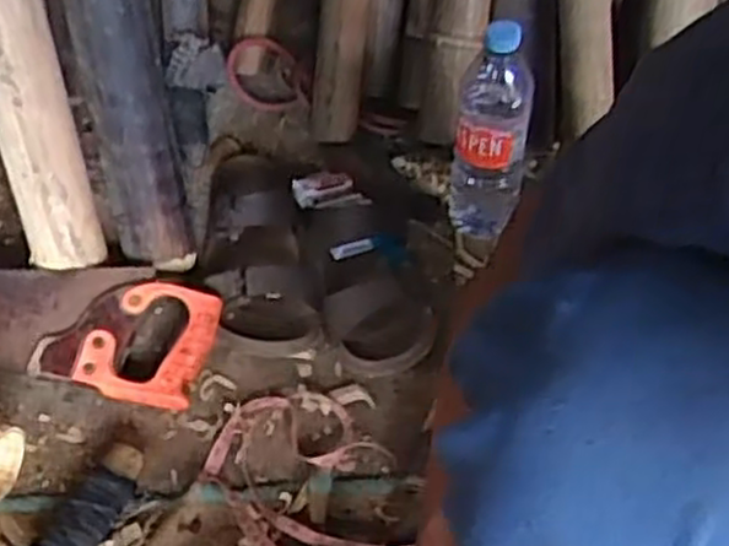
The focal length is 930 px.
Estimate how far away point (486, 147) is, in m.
0.88
